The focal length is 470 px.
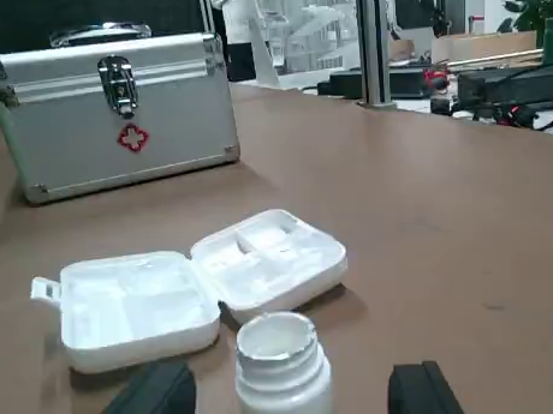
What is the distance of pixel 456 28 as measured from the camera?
6.129m

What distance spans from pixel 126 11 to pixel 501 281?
1784mm

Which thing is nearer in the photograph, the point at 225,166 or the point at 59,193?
the point at 59,193

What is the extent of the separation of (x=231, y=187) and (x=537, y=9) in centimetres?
370.1

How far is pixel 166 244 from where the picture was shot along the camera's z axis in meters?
0.387

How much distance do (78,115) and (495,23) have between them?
14.854 ft

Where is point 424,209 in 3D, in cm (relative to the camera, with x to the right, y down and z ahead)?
(12.3, 0.2, 37.6)

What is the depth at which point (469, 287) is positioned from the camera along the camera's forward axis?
25.7 centimetres

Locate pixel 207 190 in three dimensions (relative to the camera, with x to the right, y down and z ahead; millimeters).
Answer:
(-74, -18, 517)

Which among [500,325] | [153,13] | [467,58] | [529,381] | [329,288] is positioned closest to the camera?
[529,381]

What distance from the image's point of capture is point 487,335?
0.215 meters

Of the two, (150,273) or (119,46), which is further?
(119,46)

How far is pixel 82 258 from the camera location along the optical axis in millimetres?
385

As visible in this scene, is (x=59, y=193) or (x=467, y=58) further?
(x=467, y=58)

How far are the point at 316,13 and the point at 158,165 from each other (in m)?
1.101

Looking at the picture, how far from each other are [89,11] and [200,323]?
1.744 meters

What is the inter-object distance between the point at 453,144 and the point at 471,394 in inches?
16.79

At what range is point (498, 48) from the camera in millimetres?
1274

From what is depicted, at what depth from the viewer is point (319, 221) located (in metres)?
0.385

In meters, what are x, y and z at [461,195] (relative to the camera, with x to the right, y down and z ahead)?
(0.161, -0.011, 0.393)

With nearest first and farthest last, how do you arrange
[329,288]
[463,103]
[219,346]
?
1. [219,346]
2. [329,288]
3. [463,103]

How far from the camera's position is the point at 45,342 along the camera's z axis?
0.274m

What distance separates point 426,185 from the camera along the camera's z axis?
0.430m
